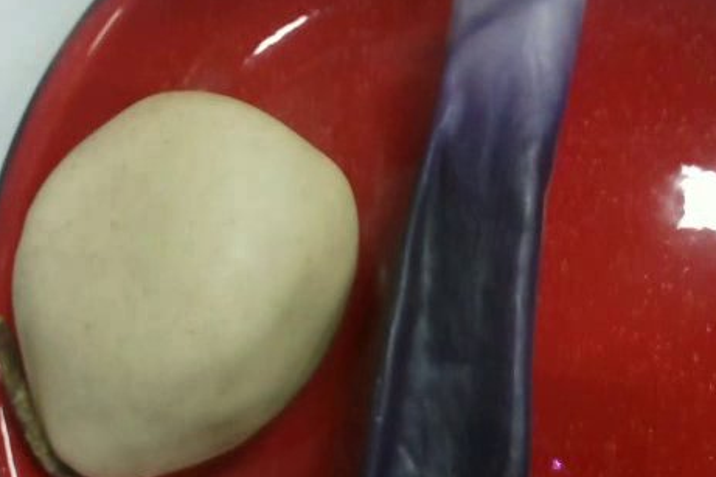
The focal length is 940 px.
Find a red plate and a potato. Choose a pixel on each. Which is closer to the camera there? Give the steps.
Red plate: pixel (657, 373), depth ≈ 22.9 cm
Potato: pixel (185, 282), depth ≈ 19.8 cm
Depths: 19.8 < 22.9
Answer: potato
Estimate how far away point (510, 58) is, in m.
0.216
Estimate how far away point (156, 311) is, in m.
0.199
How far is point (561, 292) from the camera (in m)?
0.234
